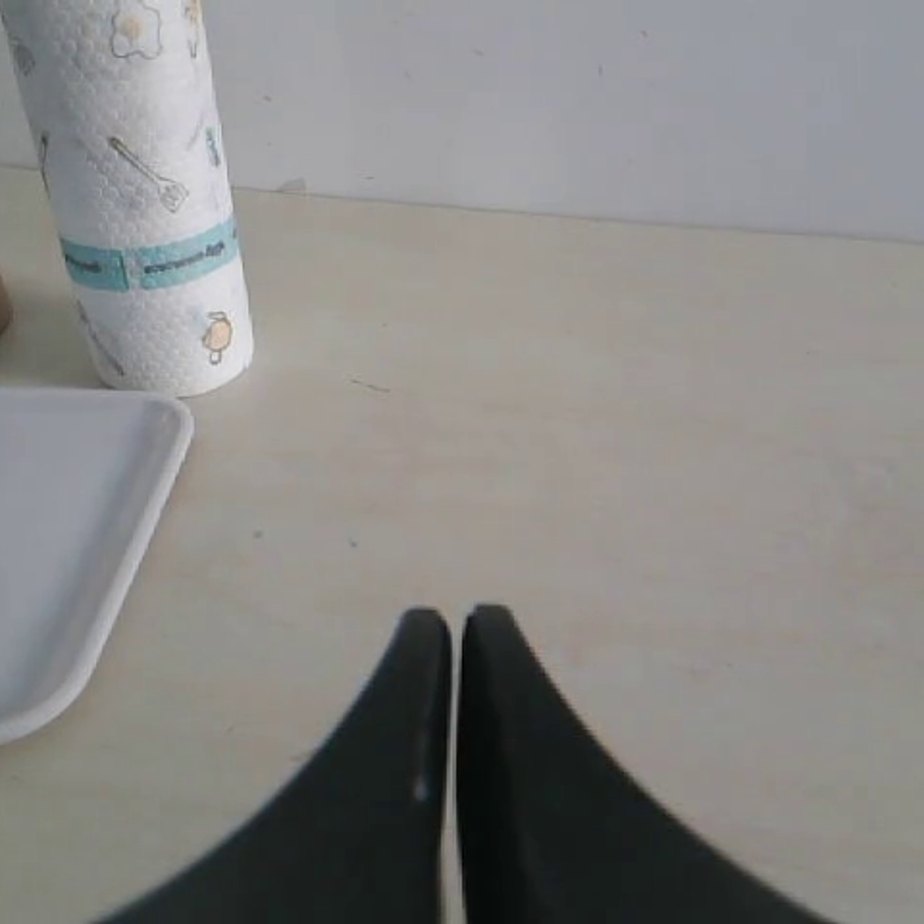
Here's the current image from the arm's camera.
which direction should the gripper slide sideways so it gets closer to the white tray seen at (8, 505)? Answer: left
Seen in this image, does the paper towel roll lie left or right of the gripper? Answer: left
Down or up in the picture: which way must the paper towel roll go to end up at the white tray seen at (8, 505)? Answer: down
